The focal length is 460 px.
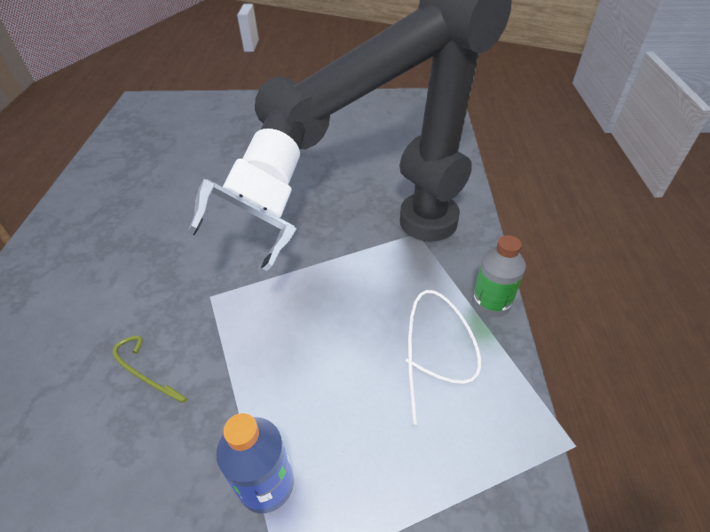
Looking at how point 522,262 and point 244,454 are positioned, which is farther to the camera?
point 522,262

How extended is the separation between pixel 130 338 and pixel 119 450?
16.4 cm

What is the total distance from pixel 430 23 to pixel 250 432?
51.1cm

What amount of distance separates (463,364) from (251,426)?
317mm

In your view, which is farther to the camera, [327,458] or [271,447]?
[327,458]

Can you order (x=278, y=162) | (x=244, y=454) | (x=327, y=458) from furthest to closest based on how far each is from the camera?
(x=278, y=162), (x=327, y=458), (x=244, y=454)

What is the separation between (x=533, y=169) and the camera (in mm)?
2032

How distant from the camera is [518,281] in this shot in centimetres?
63.3

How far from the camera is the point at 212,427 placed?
1.885ft

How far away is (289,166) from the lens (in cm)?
61.4

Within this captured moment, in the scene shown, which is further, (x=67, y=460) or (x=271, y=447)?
(x=67, y=460)

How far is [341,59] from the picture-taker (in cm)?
62.1

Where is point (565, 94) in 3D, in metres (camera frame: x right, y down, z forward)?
(1.143, -0.932, 2.497)

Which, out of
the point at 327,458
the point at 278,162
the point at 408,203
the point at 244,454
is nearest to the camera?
the point at 244,454

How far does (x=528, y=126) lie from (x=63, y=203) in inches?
81.55

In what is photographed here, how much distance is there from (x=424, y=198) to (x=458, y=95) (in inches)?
6.96

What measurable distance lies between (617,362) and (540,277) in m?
0.364

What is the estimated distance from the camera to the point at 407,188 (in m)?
0.898

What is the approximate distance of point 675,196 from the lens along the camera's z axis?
74.22 inches

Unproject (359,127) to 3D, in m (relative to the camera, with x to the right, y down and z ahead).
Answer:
(0.011, -0.319, 1.058)

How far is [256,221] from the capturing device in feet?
2.760

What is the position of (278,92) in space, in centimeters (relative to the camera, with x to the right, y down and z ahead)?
(-10.9, -24.6, 65.2)

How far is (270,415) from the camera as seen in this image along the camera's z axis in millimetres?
582
